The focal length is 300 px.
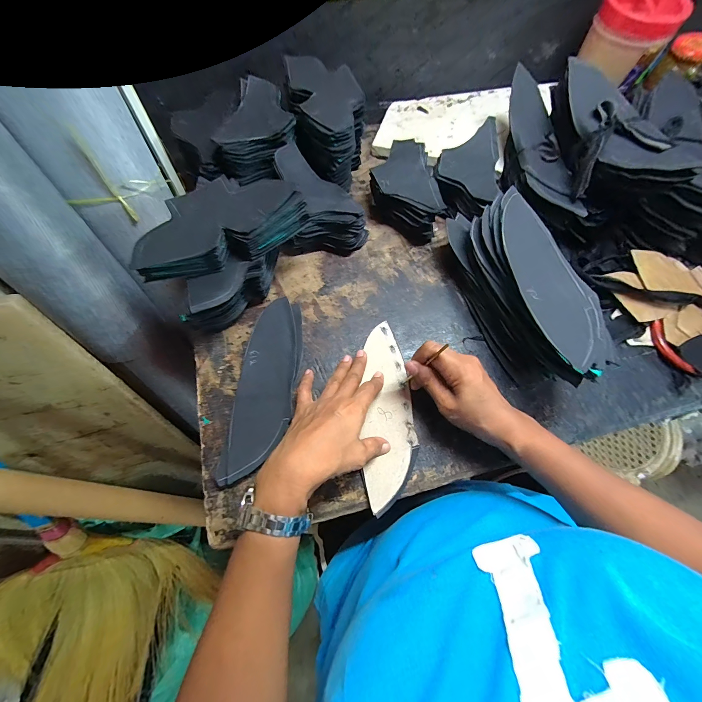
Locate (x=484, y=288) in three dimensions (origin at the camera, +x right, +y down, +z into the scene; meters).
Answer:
(0.169, -0.078, 0.377)

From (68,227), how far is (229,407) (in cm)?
27.7

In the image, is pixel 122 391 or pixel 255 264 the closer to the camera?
pixel 255 264

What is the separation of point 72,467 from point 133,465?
0.096m

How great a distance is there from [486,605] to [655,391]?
36.6 centimetres

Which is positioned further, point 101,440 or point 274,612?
point 101,440

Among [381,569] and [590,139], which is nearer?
[381,569]

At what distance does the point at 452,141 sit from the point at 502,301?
0.342 m

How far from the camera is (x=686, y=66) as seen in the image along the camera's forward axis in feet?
1.562

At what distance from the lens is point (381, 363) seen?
37.6 centimetres

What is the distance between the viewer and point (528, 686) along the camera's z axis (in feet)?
0.483

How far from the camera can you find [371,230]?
18.38 inches

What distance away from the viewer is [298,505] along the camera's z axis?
0.237 m

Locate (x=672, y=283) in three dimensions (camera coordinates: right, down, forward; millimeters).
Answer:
(438, -92, 406)

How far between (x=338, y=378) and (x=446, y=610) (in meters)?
0.218

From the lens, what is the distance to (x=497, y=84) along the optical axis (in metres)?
0.593

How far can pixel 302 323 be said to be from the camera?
40.0cm

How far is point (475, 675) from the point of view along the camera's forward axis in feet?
0.508

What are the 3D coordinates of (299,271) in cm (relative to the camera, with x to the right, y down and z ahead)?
(-7.5, -11.7, 43.6)

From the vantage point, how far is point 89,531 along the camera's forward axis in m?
0.520

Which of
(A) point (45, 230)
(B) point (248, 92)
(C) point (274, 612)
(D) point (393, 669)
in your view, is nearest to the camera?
(D) point (393, 669)

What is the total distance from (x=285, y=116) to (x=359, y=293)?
0.885 ft

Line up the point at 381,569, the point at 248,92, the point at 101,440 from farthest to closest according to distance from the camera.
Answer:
the point at 101,440 → the point at 248,92 → the point at 381,569
